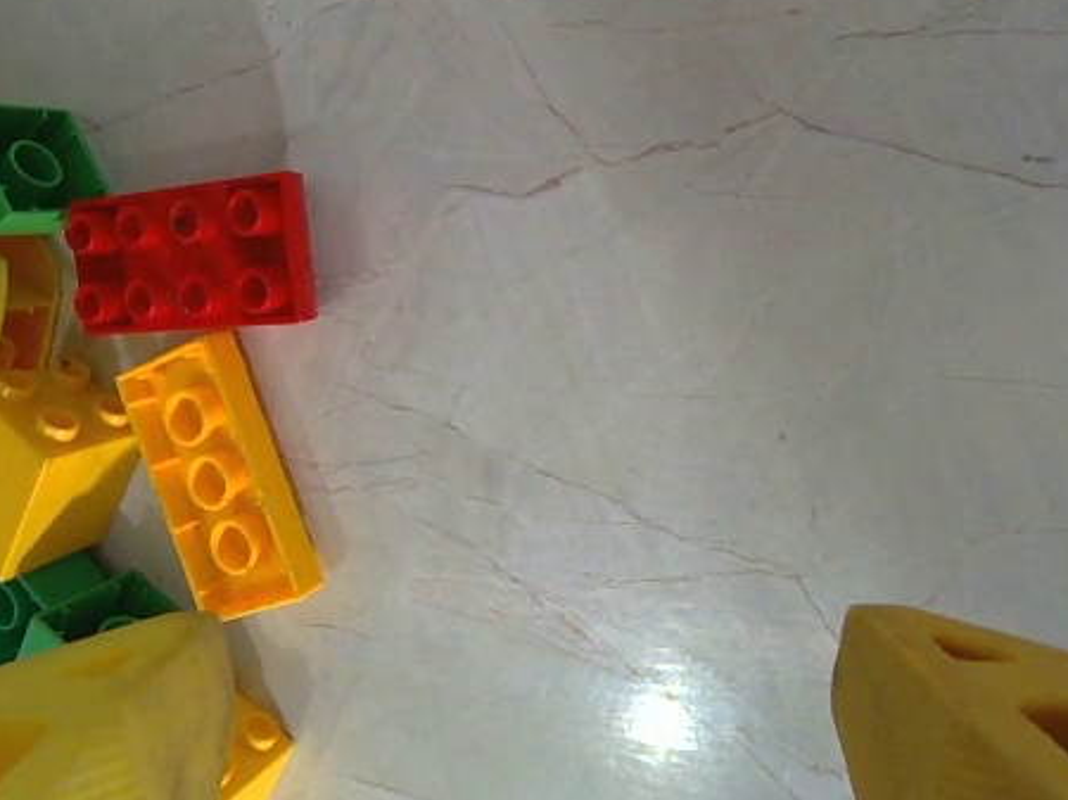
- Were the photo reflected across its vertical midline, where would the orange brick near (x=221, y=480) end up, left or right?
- right
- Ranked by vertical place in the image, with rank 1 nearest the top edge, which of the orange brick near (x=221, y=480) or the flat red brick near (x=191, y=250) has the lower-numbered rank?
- the flat red brick
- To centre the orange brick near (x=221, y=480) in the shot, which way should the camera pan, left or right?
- left
